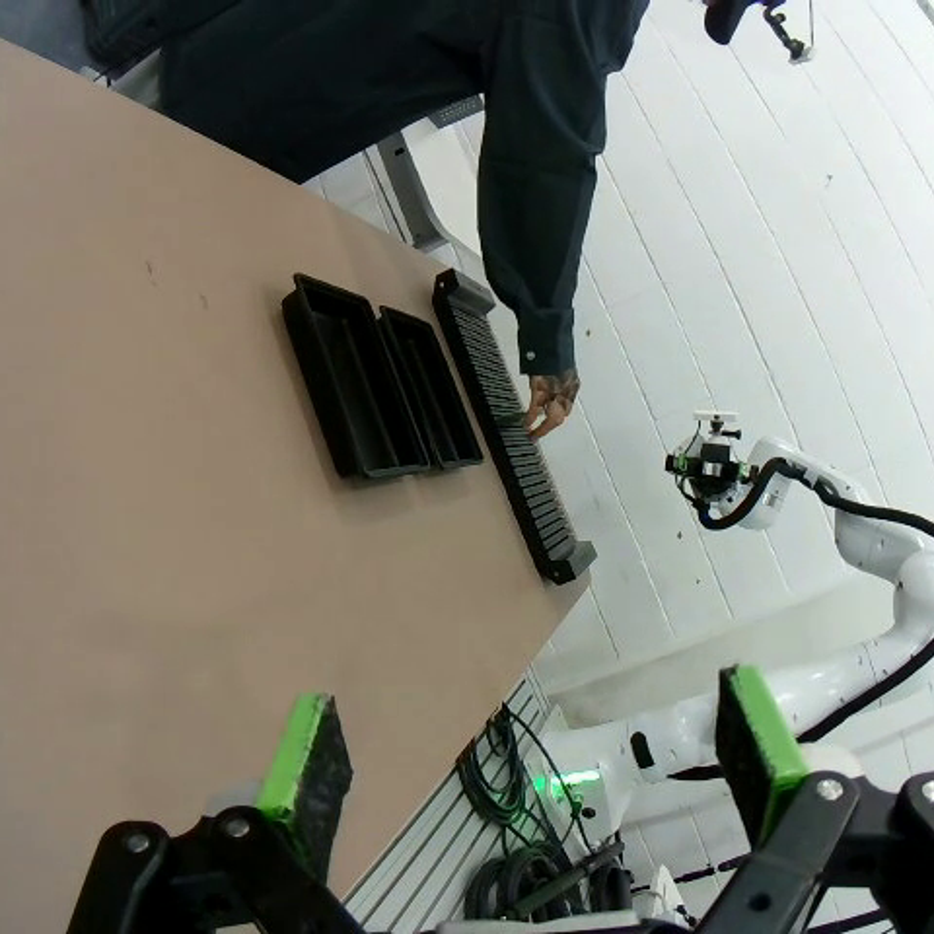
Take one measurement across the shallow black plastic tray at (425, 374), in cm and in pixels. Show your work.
Actual span ≈ 18.9 cm
Edges: (400, 311), (460, 465)
Apparent span = sqrt((460 - 400)^2 + (465 - 311)^2) = 165 px
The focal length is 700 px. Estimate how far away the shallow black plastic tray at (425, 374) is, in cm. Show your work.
Distance = focal length * actual span / apparent span = 700 * 18.9 / 165 = 80.2 cm
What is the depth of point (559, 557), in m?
1.00
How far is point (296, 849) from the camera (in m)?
0.10
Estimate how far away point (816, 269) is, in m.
2.00
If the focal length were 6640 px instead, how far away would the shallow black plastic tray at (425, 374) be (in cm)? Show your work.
Distance = focal length * actual span / apparent span = 6640 * 18.9 / 165 = 760.6 cm
